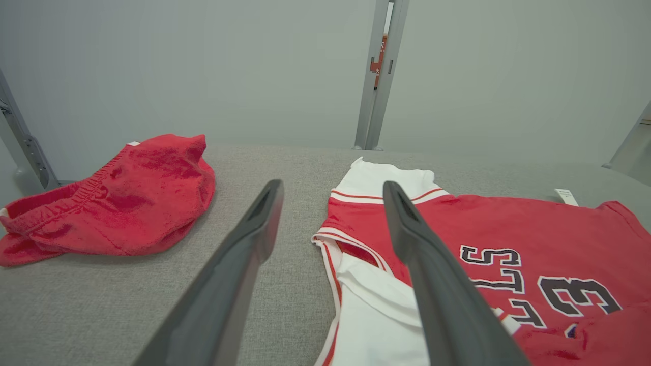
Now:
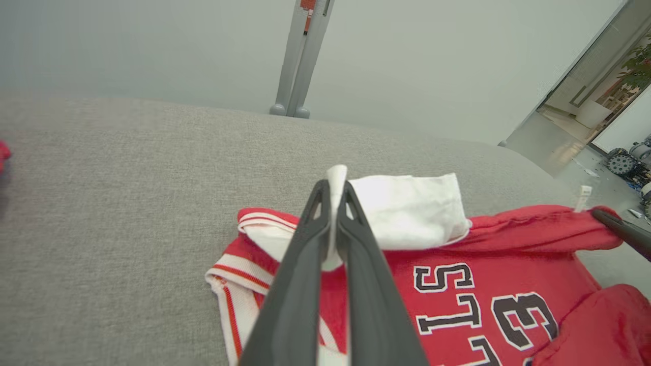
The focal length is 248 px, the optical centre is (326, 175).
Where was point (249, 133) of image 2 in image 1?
[336, 159]
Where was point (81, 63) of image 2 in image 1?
[225, 129]
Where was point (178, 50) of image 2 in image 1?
[284, 114]
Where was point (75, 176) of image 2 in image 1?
[245, 181]
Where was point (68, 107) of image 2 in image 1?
[234, 150]
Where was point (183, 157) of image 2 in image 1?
[299, 173]
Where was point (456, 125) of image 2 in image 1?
[541, 150]
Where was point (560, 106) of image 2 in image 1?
out of view
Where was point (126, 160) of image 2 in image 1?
[269, 174]
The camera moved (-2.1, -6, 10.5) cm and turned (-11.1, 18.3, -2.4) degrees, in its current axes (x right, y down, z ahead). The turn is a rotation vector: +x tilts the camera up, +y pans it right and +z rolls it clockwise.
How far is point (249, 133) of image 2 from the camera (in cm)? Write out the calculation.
Match in image 1: (336, 159)
Lens distortion: small
Corrected for the turn = (336, 159) rotated by (11.1, -18.3, 2.4) degrees = (255, 106)
Disparity in y = 106 - 133 = -27 px
Pixels from centre = 106 - 175 = -69 px
Depth = (focal length · move down - pixels from centre · move ahead) / disparity = (248 · (-6) - (-69) · 10.5) / (-27) = (-1488 - (-724.5)) / (-27) = -763.5 / (-27) = 28.3 cm
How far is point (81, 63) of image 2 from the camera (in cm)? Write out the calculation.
Match in image 1: (225, 129)
Lens distortion: too large to triangulate
Depth by eye ≈ 45.2 cm
